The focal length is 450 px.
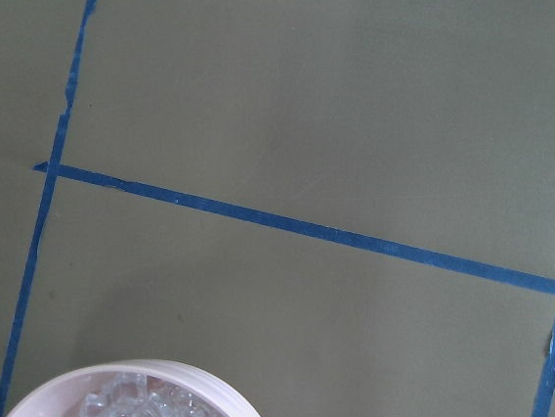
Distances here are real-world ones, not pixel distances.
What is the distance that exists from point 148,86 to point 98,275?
158mm

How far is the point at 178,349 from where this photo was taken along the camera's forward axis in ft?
1.17

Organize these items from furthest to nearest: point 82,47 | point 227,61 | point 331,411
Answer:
point 82,47 > point 227,61 > point 331,411

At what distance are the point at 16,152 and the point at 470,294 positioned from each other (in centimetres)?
38.1

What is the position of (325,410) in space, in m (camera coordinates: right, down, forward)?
(0.036, 0.148, 0.332)

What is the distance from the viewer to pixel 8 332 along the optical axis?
0.39 meters

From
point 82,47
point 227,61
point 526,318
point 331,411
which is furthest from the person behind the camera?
point 82,47

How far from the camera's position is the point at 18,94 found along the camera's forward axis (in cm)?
38.8

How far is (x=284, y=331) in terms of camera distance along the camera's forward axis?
13.37 inches

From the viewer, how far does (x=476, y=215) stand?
1.035ft

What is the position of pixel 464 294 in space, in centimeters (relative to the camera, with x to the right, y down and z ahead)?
(13.1, 6.0, 31.6)

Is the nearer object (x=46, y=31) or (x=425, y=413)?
(x=425, y=413)

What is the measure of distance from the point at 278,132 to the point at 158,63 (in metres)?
0.12

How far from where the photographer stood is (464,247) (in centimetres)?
31.7

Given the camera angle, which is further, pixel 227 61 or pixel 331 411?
pixel 227 61

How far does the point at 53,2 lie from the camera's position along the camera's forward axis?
1.261 feet

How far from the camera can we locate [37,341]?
37.9 cm

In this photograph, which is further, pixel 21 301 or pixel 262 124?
pixel 21 301

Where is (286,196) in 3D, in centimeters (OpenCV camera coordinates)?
(0.7, -0.9, 34.2)

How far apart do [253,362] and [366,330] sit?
0.292ft

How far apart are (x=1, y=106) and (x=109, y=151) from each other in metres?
0.11

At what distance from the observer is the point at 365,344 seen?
32.8cm

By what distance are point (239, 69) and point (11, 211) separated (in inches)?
9.01
